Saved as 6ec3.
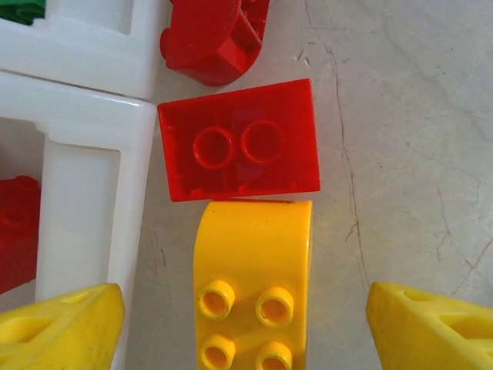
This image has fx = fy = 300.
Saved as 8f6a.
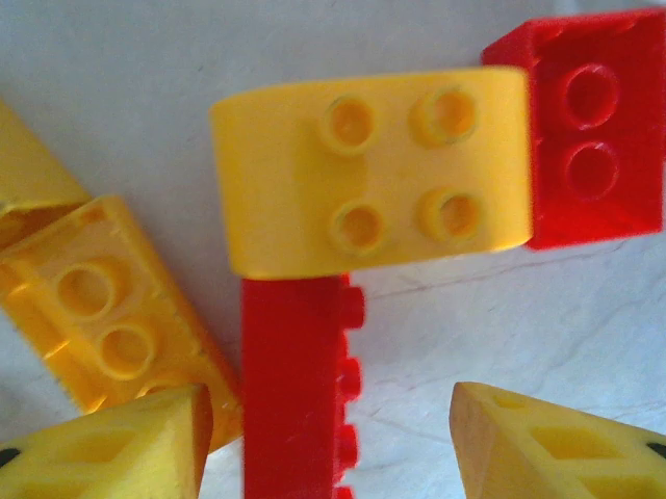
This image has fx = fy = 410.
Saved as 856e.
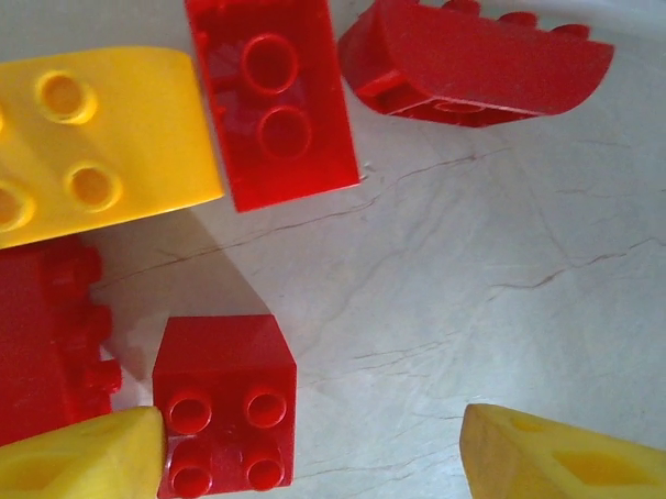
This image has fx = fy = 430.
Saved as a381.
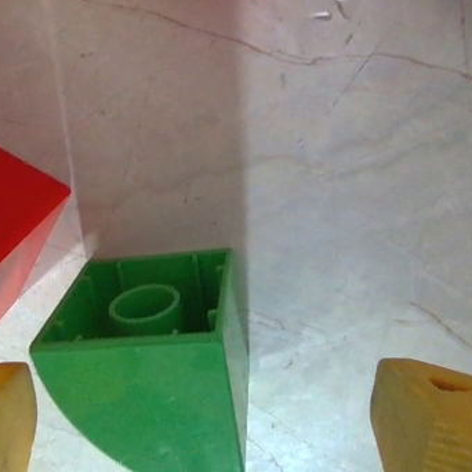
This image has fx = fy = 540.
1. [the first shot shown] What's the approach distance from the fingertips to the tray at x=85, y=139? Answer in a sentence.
Ignoring sideways offset, the tray at x=85, y=139 is ahead of the fingertips along the gripper's pointing direction by 1.3 cm.
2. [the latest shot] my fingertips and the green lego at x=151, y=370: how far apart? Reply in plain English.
Straight-line range from the fingertips to the green lego at x=151, y=370: 1.3 cm.
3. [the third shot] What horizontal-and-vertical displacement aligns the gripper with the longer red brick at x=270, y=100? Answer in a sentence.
To aim the arm at the longer red brick at x=270, y=100, jog it 0.9 cm to the left and 6.3 cm up.
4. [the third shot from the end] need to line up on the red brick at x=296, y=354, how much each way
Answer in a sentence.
The in-plane displacement between the gripper axis and the red brick at x=296, y=354 amounts to 0.6 cm to the left and 2.1 cm up.
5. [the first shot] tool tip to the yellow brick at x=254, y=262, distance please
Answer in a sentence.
The distance from the fingertips to the yellow brick at x=254, y=262 is 2.0 cm.
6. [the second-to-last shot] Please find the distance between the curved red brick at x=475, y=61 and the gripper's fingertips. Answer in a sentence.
The gap from the gripper tips to the curved red brick at x=475, y=61 is around 9.1 cm.
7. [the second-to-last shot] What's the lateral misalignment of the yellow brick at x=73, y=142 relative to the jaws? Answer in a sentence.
The left-right offset of the yellow brick at x=73, y=142 with respect to the end effector is 4.3 cm to the left.
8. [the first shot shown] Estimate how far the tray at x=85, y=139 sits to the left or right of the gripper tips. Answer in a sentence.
The side-to-side move that centers the gripper on the tray at x=85, y=139 is 4.4 cm to the left.
